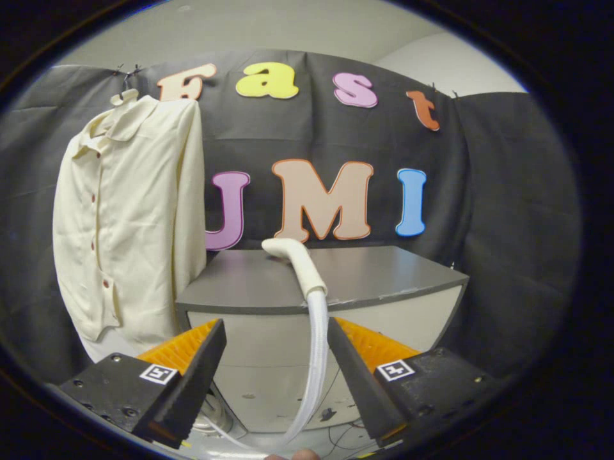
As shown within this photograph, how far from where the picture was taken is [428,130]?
0.737 m

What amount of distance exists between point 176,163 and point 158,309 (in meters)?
0.272

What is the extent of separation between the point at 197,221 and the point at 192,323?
197 millimetres

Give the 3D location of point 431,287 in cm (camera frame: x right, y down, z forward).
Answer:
(21.5, 10.7, 29.9)

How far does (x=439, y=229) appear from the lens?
79.7 centimetres

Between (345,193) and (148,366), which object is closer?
(148,366)

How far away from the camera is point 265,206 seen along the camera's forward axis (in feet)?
2.100

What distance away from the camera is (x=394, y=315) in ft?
0.976

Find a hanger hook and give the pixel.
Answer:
[128, 82]

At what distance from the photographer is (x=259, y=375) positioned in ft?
0.903

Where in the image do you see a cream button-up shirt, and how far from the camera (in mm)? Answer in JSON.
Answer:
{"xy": [126, 217], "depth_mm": 240}

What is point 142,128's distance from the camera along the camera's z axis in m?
0.238

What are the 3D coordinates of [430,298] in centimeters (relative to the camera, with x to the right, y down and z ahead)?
(22.5, 13.5, 30.8)

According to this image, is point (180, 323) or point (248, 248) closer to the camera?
point (180, 323)

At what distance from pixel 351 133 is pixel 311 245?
476mm

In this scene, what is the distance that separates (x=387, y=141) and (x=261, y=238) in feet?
2.043

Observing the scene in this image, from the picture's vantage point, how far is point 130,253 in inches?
9.55

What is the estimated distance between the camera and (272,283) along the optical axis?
1.081 ft

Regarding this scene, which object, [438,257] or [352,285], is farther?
[438,257]
